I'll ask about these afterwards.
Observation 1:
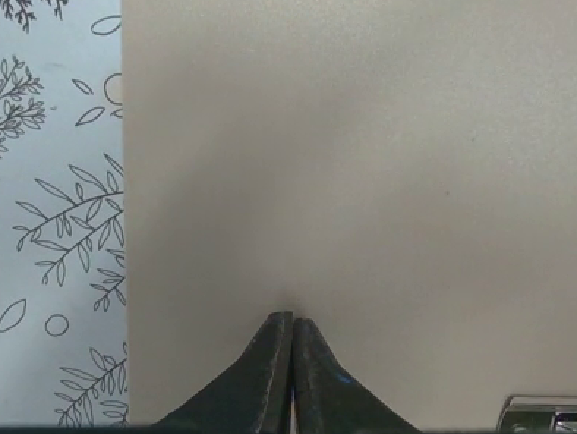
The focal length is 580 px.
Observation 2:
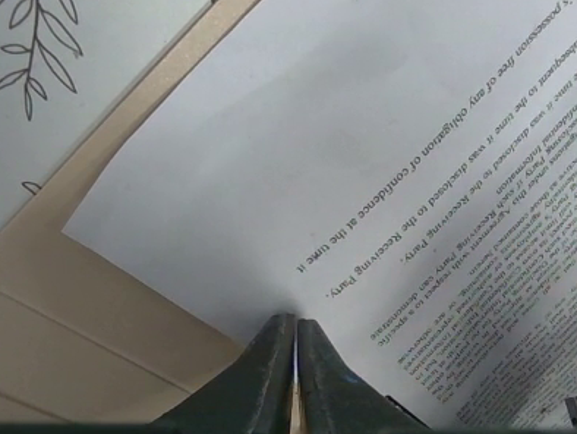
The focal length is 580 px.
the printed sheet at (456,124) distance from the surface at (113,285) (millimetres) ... 91
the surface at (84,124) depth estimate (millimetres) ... 106
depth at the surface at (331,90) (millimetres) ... 128
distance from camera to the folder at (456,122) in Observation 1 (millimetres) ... 140
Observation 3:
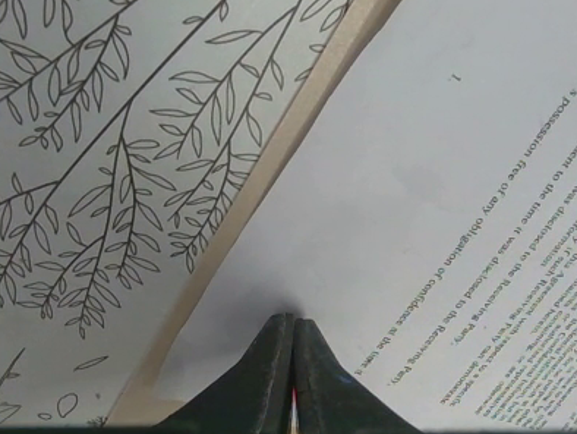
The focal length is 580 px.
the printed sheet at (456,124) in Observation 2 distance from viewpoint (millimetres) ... 146
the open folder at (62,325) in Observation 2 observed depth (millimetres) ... 122
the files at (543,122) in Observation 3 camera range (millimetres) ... 140
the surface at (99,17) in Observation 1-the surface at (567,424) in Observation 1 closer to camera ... surface at (99,17) in Observation 1
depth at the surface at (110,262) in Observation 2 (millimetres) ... 121
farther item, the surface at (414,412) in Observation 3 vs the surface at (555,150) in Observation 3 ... surface at (414,412) in Observation 3
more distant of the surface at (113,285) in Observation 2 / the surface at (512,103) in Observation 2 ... surface at (512,103) in Observation 2
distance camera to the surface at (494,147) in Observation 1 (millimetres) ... 141
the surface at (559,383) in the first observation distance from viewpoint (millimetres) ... 156
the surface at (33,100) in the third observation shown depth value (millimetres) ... 107
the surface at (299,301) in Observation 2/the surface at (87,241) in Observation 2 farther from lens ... surface at (299,301) in Observation 2
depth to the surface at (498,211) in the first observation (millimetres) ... 145
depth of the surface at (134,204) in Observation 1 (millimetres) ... 141
